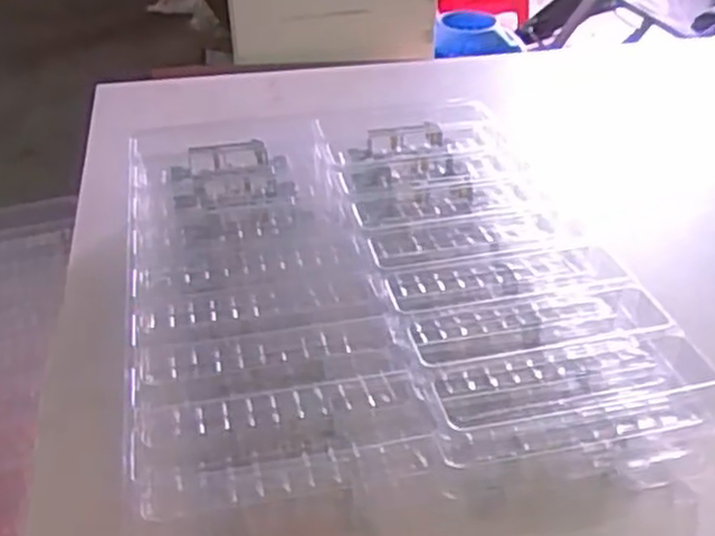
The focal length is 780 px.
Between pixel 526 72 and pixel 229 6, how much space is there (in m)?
1.435

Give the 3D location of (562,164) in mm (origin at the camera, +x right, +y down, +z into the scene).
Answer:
(306, -154, 1168)

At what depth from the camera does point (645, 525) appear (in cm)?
47.0

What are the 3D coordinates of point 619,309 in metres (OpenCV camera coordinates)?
(0.180, 0.029, 0.538)

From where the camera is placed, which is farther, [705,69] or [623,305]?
[705,69]

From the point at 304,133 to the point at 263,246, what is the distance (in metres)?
0.146

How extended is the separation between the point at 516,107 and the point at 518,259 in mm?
621

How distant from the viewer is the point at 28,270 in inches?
36.33

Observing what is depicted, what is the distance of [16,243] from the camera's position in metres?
0.940

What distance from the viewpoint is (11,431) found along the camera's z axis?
671 mm

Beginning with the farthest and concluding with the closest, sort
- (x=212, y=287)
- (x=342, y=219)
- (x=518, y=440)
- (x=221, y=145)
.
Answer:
(x=221, y=145) > (x=342, y=219) > (x=212, y=287) > (x=518, y=440)

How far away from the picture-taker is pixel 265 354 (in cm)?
51.6

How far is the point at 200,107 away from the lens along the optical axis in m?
1.048

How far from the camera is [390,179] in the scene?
71.4 centimetres

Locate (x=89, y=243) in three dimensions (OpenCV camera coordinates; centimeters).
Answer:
(-26.3, -2.4, 76.9)

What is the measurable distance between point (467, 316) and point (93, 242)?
410 mm

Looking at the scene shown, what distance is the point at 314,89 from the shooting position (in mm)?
1066

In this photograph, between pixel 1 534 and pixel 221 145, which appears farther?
pixel 221 145

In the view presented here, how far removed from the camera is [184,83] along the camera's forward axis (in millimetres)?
1044

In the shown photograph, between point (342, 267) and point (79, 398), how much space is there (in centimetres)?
21.9

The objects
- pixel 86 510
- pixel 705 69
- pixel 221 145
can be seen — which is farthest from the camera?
pixel 705 69

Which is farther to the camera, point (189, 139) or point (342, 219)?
point (189, 139)

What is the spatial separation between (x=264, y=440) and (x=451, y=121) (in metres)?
0.438
